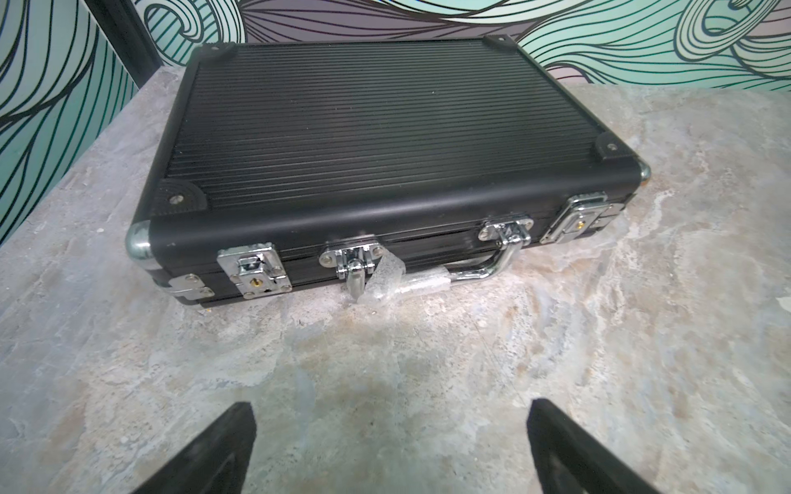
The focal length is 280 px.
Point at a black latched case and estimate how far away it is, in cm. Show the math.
Location: (328, 148)
Edges: (145, 185), (587, 111)
Apparent size = sqrt((587 - 145)^2 + (185 - 111)^2) = 448 px
True size: about 28.5 cm
Distance = focal length * true size / apparent size = 280 * 28.5 / 448 = 17.8 cm
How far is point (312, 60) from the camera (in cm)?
22.9
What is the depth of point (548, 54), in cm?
37.2
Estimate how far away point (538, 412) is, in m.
0.088
